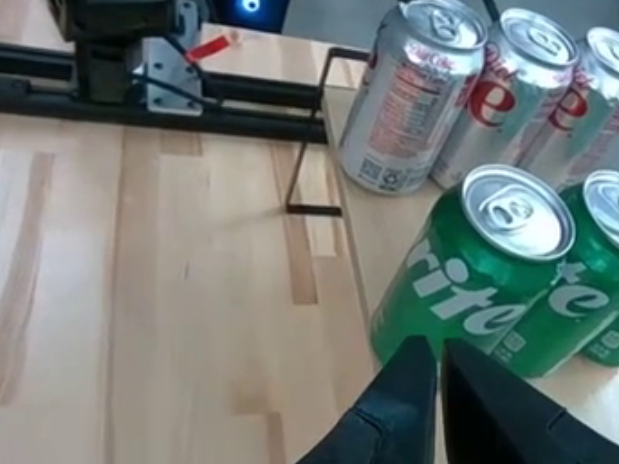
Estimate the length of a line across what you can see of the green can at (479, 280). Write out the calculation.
Actual size ~ 5.8 cm
Opposite edges: (414, 244), (527, 308)
Size in the image = sqrt((527 - 414)**2 + (308 - 244)**2) = 130 px
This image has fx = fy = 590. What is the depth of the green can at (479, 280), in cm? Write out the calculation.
Depth = focal length * actual size / size in the image = 590 * 5.8 / 130 = 26.3 cm
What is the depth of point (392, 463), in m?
0.062
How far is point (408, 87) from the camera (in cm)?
33.4
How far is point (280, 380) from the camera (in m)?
0.462
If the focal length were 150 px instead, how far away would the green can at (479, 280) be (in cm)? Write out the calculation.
Depth = focal length * actual size / size in the image = 150 * 5.8 / 130 = 6.7 cm
